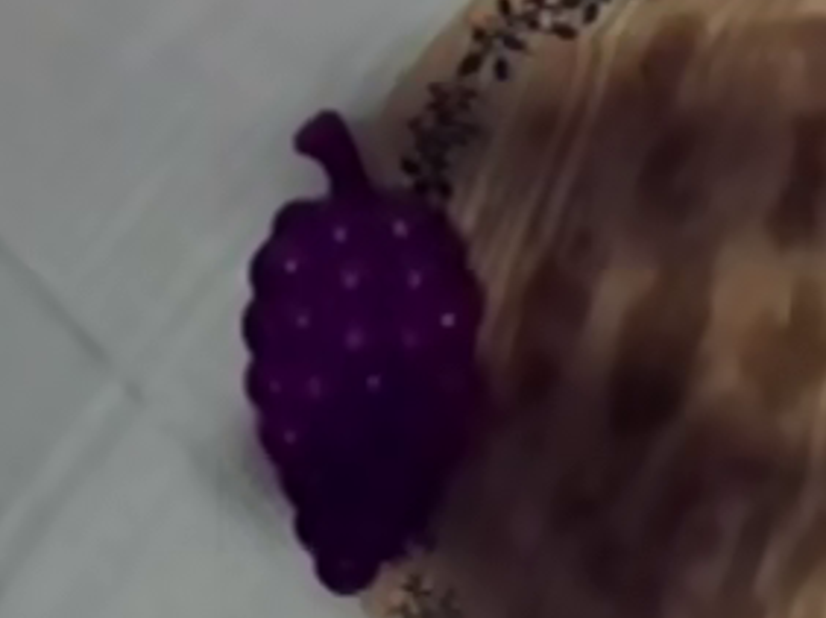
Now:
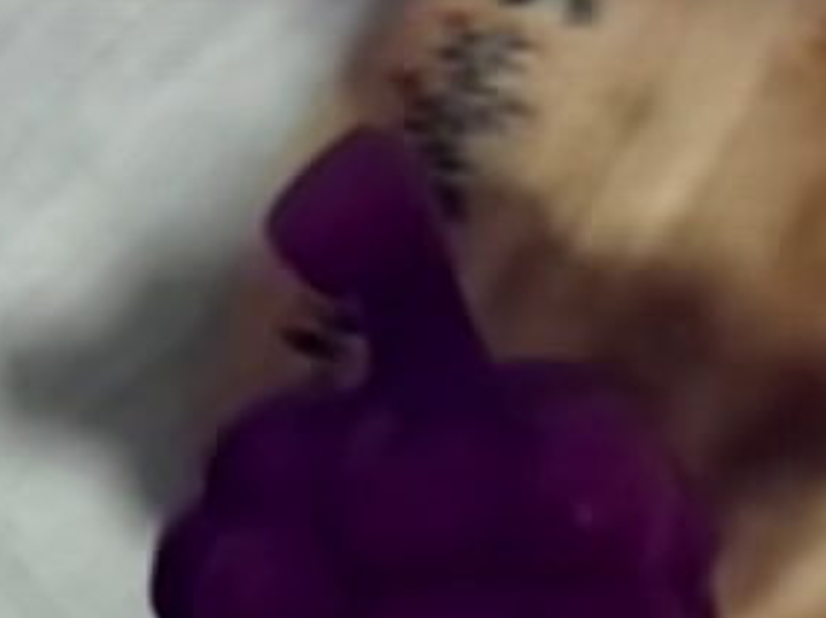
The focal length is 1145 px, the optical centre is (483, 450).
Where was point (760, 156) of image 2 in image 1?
[618, 138]
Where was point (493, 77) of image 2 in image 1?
[460, 116]
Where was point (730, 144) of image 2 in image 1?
[600, 134]
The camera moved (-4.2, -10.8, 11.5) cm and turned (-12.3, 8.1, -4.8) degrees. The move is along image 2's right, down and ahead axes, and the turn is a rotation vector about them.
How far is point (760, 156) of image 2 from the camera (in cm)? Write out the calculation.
Same point in image 1: (618, 138)
Lens distortion: too large to triangulate
Depth: about 19.0 cm
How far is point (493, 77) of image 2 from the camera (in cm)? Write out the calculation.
Same point in image 1: (460, 116)
Lens distortion: too large to triangulate
Depth: about 18.6 cm
